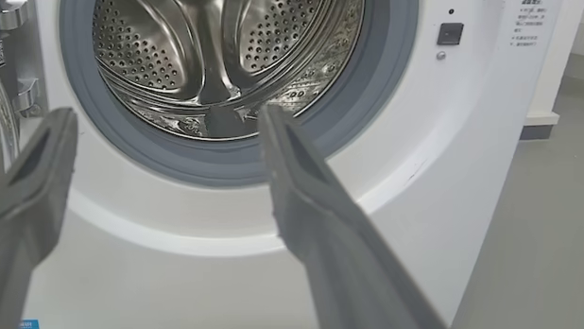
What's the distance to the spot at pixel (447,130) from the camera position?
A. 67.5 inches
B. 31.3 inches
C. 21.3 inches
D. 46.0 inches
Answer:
C
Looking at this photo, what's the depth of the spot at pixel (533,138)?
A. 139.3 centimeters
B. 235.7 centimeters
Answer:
A
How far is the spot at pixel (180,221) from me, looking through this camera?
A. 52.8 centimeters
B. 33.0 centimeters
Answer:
A
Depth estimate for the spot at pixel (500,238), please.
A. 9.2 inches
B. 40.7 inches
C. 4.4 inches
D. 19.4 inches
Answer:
B
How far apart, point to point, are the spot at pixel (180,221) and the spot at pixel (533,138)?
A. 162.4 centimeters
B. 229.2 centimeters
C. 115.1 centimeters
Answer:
C
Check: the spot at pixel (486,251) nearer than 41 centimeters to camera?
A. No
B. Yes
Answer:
A
